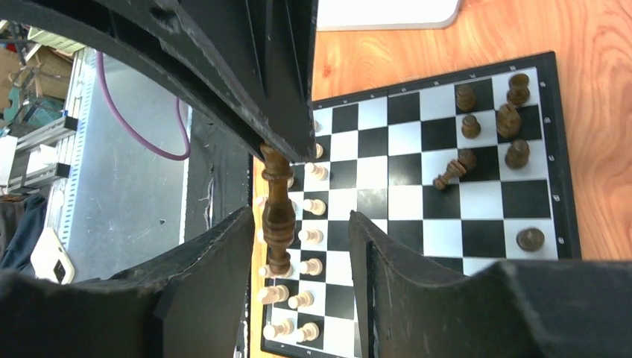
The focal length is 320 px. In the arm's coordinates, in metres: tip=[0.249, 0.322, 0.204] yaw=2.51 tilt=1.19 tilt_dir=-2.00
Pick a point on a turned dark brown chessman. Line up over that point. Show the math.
Turned dark brown chessman: pixel (279, 216)
Going straight down, the gripper lands at: (394, 240)
Gap right in the image ≈ -0.011 m
Gap up in the image ≈ 0.001 m
Image right, in the arm's axes = (cos(yaw), sin(yaw)) = (cos(2.51), sin(2.51)) = (-0.807, 0.590)
Image up, in the arm's axes = (-sin(yaw), cos(yaw)) = (-0.590, -0.807)
Move = gap right × image right + gap up × image up = -0.011 × (-0.807, 0.590) + 0.001 × (-0.590, -0.807) = (0.008, -0.007) m
Goal = tip + move = (0.249, 0.322) + (0.008, -0.007) = (0.257, 0.315) m
Length of the move = √(0.008² + (-0.007)²) = 0.011 m
Lined up already (within 0.02 m)? 0.011 < 0.02, so yes
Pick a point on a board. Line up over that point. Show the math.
Board: pixel (389, 137)
Going straight down, the gripper lands at: (394, 240)
Gap right in the image ≈ 0.004 m
Gap up in the image ≈ 0.101 m
Image right, in the arm's axes = (cos(yaw), sin(yaw)) = (cos(2.51), sin(2.51)) = (-0.807, 0.590)
Image up, in the arm's axes = (-sin(yaw), cos(yaw)) = (-0.590, -0.807)
Move = gap right × image right + gap up × image up = 0.004 × (-0.807, 0.590) + 0.101 × (-0.590, -0.807) = (-0.063, -0.079) m
Goal = tip + move = (0.249, 0.322) + (-0.063, -0.079) = (0.186, 0.243) m
Length of the move = √((-0.063)² + (-0.079)²) = 0.101 m
Lined up already (within 0.02 m)? 0.101 ≥ 0.02, so no
